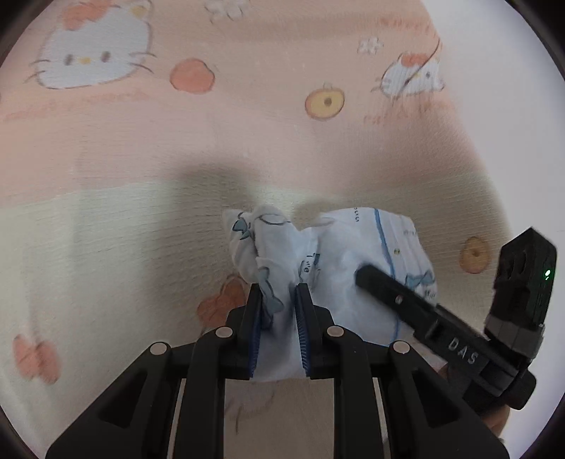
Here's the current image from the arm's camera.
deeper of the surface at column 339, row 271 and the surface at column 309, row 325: the surface at column 339, row 271
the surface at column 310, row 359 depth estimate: 3 in
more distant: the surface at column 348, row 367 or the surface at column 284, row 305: the surface at column 284, row 305
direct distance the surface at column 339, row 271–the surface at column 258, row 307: 3 in
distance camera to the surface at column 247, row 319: 4 in
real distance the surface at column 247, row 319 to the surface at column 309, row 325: 1 in
